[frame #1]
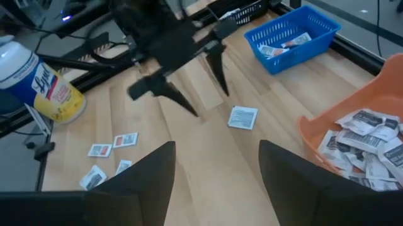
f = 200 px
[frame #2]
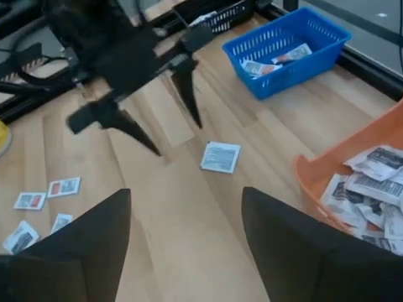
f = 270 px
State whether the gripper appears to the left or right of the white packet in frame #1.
left
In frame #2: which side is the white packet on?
right
